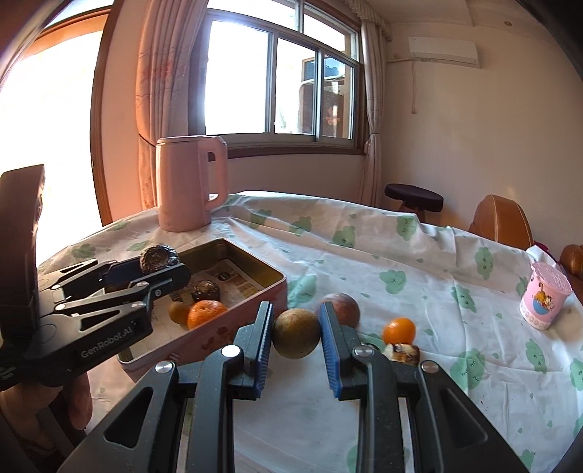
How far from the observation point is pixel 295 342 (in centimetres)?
10.2

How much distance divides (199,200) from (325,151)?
1.575 m

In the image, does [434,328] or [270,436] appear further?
[434,328]

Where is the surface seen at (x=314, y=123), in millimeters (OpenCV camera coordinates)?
(173, -1088, 1681)

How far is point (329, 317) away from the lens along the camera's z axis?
102 millimetres

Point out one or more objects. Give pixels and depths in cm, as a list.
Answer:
- round greenish-brown fruit (296, 337): 10.3 cm

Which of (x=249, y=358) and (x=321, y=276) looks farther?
(x=321, y=276)

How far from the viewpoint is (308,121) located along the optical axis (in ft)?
5.463

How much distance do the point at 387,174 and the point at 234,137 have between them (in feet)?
5.908

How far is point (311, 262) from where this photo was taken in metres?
0.362

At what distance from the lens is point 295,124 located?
158.9 centimetres

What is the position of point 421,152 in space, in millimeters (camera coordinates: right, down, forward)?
(1370, -1053, 1947)

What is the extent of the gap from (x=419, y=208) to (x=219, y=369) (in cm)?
210.5

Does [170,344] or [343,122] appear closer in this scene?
[170,344]

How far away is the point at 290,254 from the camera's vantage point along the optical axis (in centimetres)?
37.6

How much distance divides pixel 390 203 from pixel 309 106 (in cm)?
130.7

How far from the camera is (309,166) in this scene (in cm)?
171.1

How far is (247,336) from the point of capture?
0.295ft
